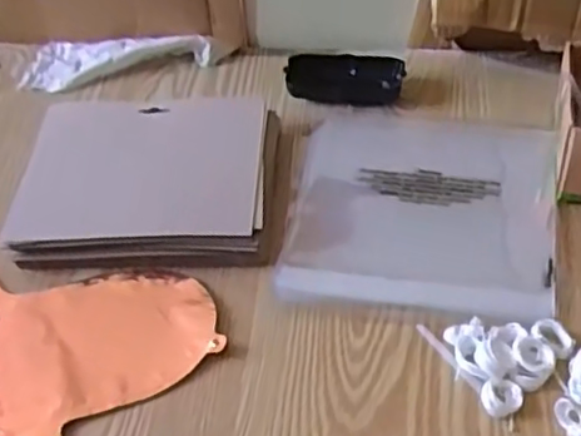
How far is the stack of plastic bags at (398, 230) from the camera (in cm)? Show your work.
Edge pixels: (280, 250), (555, 250)
Physical size ≈ 22.5 cm
Size in pixels = 555 − 280 = 275 px
Focal length ≈ 760 px
Distance from the camera = focal length × physical size ÷ size in pixels = 760 × 22.5 ÷ 275 = 62.2 cm
